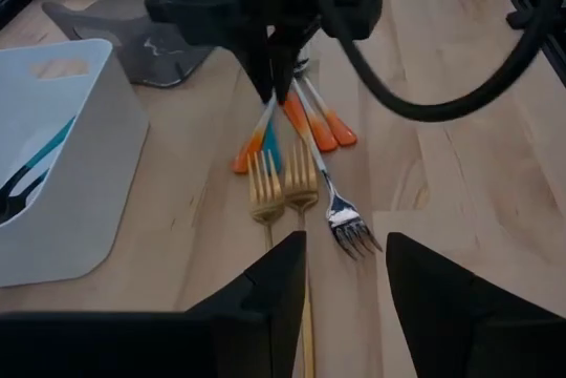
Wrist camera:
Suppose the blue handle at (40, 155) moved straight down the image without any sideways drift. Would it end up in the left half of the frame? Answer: yes
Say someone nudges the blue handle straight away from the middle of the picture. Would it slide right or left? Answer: left
